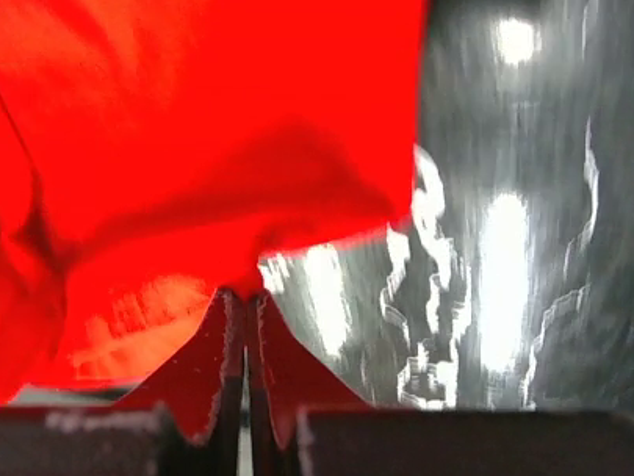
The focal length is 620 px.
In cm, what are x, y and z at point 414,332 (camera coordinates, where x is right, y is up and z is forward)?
(3.5, -3.5, 23.3)

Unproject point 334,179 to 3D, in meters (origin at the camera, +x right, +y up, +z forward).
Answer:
(0.005, 0.018, 0.186)

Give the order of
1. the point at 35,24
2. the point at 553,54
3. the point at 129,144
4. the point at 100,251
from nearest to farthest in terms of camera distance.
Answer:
the point at 553,54 → the point at 35,24 → the point at 129,144 → the point at 100,251

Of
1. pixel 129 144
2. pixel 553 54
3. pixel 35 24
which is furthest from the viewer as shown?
pixel 129 144

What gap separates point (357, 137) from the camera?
0.176 m

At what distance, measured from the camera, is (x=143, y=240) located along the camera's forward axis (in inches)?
8.28

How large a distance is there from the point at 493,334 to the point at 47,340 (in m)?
0.162

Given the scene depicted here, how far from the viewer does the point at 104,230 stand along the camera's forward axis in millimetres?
217

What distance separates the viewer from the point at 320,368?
0.095 metres

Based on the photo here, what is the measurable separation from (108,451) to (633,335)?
0.687 ft

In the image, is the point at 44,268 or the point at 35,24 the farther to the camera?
the point at 44,268

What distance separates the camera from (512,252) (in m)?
0.195

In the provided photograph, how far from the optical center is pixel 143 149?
0.195 meters

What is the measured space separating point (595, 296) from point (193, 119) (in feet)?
0.446

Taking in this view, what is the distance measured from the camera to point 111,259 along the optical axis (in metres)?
0.216

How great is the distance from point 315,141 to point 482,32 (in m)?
0.055

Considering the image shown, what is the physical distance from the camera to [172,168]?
19.6cm

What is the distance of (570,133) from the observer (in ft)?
0.531

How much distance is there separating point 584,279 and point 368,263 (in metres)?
0.066

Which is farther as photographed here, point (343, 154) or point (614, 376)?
point (614, 376)

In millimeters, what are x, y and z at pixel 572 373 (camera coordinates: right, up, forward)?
(90, -48, 228)

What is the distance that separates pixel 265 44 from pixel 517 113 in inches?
2.67
